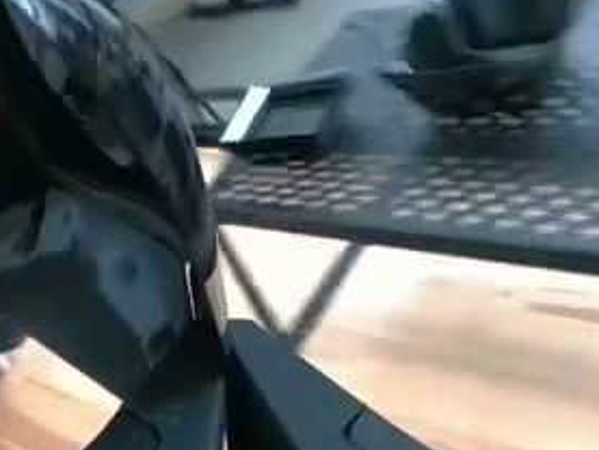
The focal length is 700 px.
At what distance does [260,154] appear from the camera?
400 millimetres

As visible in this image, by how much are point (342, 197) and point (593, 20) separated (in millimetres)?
171

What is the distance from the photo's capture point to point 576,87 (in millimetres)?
374

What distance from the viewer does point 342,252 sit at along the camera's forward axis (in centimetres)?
55.3

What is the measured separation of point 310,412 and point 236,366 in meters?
0.01

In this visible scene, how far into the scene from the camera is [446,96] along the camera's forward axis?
37.6 centimetres

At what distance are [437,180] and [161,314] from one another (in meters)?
0.26

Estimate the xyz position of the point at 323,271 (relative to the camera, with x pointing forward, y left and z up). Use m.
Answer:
(0.543, -0.015, -0.035)

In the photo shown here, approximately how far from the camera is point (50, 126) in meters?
0.10

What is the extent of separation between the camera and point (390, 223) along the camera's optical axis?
0.34 metres

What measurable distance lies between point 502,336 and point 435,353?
4.0 centimetres

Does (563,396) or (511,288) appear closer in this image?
(563,396)

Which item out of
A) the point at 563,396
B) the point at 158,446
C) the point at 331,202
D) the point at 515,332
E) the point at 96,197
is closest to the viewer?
the point at 158,446

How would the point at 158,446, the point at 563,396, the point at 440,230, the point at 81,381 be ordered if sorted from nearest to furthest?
the point at 158,446
the point at 440,230
the point at 563,396
the point at 81,381

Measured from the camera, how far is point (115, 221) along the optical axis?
107 millimetres

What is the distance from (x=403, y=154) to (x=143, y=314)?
11.20 inches

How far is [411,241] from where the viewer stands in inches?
13.27

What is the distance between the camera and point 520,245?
1.007ft

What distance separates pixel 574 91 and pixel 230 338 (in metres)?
0.32

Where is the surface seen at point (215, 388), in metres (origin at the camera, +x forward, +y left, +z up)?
(0.079, 0.010, -0.018)

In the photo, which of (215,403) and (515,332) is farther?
(515,332)

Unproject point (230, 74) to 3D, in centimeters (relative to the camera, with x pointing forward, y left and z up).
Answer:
(286.2, 28.9, 61.3)

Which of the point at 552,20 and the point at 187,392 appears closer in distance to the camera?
the point at 187,392
